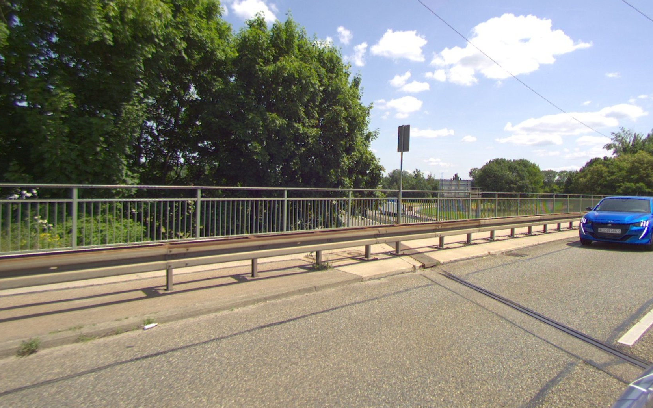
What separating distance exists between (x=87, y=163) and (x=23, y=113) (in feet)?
5.63

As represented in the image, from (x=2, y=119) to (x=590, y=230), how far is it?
52.4ft

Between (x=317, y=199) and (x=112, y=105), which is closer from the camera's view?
(x=112, y=105)

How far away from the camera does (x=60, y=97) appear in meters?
9.21

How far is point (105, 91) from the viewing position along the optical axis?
9854 millimetres

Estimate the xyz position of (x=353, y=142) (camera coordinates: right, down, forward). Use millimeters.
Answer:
(987, -2147, 14124)

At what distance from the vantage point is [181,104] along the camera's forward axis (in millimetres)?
17002

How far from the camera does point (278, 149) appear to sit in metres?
12.8

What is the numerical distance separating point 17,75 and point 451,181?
50.9 m

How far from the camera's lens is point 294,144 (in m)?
12.8

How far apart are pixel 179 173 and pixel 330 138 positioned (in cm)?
975

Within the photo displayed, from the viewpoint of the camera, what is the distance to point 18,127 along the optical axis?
30.6ft

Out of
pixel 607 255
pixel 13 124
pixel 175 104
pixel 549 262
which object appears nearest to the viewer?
pixel 549 262

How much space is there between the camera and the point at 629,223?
10.3 meters

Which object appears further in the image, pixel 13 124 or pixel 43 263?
pixel 13 124

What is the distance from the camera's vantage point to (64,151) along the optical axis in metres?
9.21

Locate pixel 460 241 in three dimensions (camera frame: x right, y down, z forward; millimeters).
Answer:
(3564, 962, 10437)

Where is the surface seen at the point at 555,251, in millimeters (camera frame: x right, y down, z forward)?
(5739, 1128, 9826)

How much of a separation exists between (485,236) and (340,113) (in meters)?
5.85

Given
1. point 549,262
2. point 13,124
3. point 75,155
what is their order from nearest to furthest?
1. point 549,262
2. point 75,155
3. point 13,124

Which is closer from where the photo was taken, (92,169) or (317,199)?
(92,169)

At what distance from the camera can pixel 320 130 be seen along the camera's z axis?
49.6ft

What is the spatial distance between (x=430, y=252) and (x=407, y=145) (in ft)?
18.7
